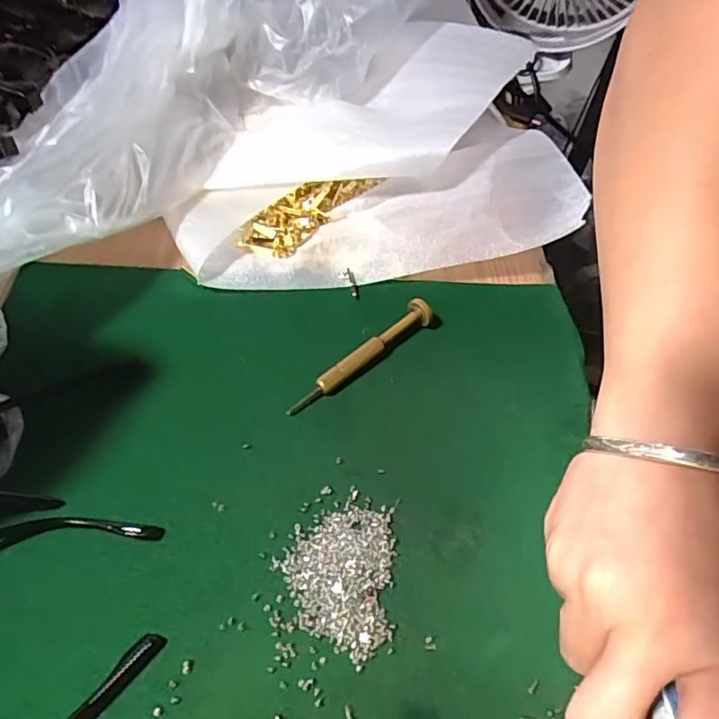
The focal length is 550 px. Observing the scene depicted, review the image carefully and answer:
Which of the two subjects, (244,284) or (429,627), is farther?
(244,284)

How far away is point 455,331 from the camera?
306 millimetres

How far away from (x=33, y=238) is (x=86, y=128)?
77mm

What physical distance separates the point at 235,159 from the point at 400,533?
0.252 metres

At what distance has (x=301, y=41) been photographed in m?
0.355

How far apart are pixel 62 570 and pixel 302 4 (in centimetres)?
34.2

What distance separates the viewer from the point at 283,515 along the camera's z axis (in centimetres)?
23.7

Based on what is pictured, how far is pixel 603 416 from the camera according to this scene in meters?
0.203

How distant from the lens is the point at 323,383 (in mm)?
271

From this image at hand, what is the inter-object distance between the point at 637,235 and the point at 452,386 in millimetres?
112

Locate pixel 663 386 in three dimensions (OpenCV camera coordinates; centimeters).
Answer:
(10.4, 0.9, 19.0)

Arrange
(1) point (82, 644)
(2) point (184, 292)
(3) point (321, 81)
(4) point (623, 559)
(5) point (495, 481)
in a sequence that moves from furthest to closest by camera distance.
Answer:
(3) point (321, 81), (2) point (184, 292), (5) point (495, 481), (1) point (82, 644), (4) point (623, 559)

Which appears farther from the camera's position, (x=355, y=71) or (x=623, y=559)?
(x=355, y=71)

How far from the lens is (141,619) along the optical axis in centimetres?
21.1

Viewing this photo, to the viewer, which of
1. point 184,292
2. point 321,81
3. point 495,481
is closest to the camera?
point 495,481

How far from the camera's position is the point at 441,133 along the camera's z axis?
1.087 ft

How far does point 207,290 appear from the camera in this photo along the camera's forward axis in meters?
0.308

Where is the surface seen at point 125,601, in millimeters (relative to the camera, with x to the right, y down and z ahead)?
(-91, 94, 214)

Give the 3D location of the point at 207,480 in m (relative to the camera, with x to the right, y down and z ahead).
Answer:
(-0.068, 0.054, 0.247)

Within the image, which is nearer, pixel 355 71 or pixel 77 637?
pixel 77 637

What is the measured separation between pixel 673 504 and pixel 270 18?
1.141 feet

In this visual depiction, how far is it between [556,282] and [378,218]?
0.112 m

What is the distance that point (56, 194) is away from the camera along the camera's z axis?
28.0cm
